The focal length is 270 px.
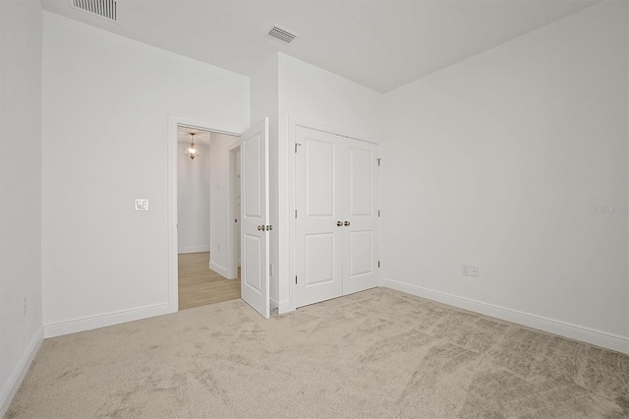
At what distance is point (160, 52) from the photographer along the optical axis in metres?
2.95

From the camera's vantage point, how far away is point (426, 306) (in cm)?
319

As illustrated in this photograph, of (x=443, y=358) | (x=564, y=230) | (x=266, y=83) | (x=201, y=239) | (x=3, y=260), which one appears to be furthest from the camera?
(x=201, y=239)

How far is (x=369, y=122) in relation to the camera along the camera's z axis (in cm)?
392

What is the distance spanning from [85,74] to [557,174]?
447 centimetres

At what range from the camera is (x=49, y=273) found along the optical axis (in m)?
2.41

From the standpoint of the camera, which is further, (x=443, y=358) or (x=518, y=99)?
(x=518, y=99)

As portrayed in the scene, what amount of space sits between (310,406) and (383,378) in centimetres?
55

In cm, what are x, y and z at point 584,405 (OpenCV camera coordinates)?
(154, 112, 157)

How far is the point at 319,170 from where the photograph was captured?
3.38 meters

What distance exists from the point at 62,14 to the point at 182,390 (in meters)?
3.29

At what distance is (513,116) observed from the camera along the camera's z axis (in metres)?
2.77

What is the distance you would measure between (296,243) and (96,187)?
80.0 inches

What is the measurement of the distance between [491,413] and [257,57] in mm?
3645

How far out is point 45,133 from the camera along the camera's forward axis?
2.39 meters

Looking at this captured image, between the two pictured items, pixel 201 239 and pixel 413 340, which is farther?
pixel 201 239

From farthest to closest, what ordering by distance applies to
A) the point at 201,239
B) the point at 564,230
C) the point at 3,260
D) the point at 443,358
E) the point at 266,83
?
the point at 201,239 → the point at 266,83 → the point at 564,230 → the point at 443,358 → the point at 3,260

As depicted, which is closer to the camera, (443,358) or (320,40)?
(443,358)

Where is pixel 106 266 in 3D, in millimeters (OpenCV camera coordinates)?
(-2009, 546, 2646)

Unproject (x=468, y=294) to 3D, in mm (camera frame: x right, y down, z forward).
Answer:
(1745, 964, 3105)

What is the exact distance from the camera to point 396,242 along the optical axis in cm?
390

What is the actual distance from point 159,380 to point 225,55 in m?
3.10

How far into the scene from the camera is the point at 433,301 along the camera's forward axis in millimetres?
3373
